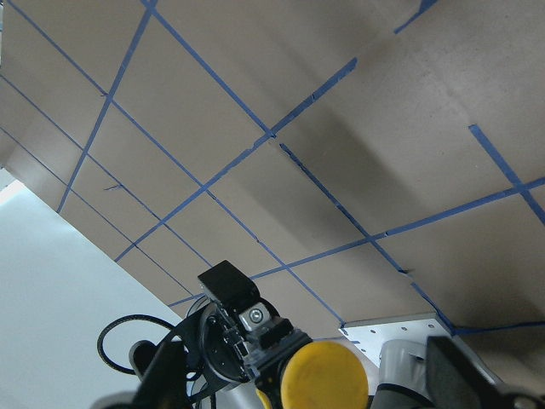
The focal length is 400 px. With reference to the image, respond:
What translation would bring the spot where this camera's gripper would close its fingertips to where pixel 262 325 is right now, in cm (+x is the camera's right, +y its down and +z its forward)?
(-1.8, 0.8, 5.8)

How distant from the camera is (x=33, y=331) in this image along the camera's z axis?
1.286 meters

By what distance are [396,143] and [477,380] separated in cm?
42.6

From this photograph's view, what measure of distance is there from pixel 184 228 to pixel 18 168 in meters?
0.617

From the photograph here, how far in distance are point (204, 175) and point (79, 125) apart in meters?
0.323

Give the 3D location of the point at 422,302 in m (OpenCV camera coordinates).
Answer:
(0.260, 0.167, 0.688)

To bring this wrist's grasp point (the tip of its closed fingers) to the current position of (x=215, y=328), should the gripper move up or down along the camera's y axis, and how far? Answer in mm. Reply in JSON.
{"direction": "down", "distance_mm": 39}

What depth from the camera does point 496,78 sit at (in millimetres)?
402

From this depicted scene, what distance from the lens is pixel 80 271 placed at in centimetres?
140.9

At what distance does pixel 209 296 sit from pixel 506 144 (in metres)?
0.369

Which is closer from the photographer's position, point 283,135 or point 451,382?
point 451,382

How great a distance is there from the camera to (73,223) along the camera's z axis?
125.6cm

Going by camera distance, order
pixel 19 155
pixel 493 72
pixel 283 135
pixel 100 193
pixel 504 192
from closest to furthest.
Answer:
pixel 493 72
pixel 504 192
pixel 283 135
pixel 100 193
pixel 19 155

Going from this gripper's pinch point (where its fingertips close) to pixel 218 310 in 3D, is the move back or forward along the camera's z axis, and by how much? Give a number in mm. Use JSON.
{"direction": "forward", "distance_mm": 118}

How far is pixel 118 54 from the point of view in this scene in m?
0.644

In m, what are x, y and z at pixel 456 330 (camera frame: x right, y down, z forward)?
(0.321, 0.218, 0.691)

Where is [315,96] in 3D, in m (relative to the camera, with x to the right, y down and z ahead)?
(0.055, -0.144, 0.521)

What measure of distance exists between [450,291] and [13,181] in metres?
1.419

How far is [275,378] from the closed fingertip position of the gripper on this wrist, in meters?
0.034

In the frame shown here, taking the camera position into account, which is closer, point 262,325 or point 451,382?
point 451,382

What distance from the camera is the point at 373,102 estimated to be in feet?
1.593

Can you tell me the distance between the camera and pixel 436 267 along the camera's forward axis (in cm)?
61.6

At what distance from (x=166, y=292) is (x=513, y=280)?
3.216ft

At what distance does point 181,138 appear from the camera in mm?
712

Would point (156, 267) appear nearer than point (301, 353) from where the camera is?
No

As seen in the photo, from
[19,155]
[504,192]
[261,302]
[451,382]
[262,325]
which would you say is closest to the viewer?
[451,382]

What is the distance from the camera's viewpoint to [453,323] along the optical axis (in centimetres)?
68.7
